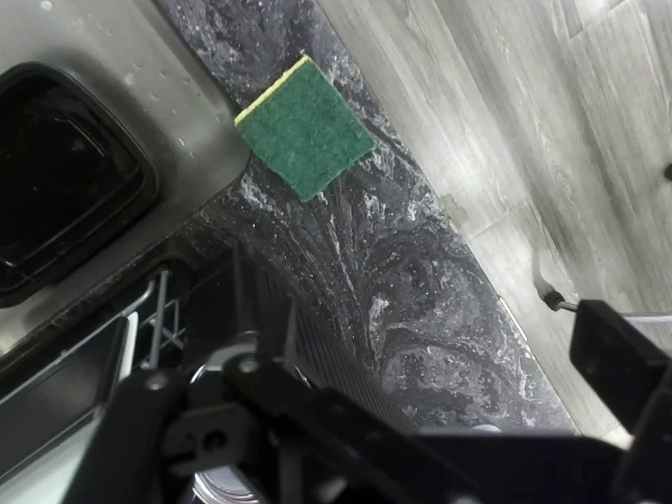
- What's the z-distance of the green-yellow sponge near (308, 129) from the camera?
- Its depth is about 362 millimeters.
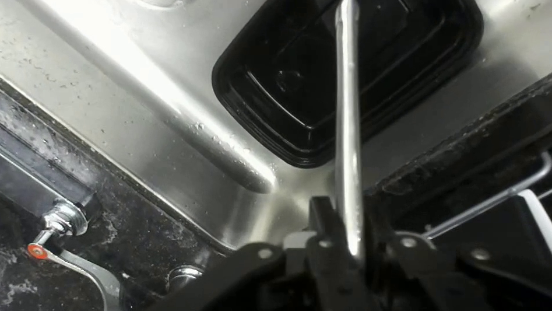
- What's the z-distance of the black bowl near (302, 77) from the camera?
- Its depth is about 448 millimeters.
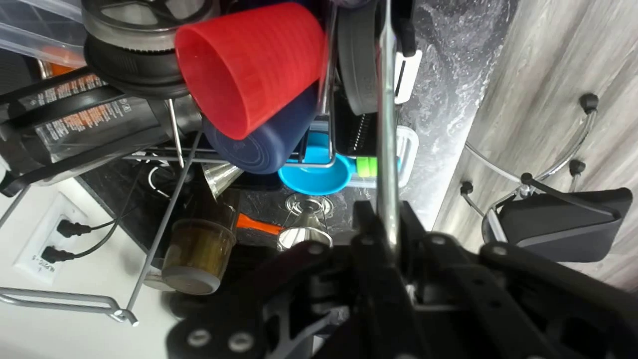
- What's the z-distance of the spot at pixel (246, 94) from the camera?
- Its depth is about 215 millimeters.
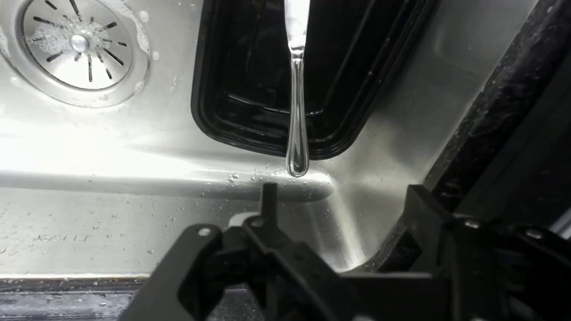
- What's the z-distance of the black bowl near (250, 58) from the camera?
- Its depth is about 291 millimeters.
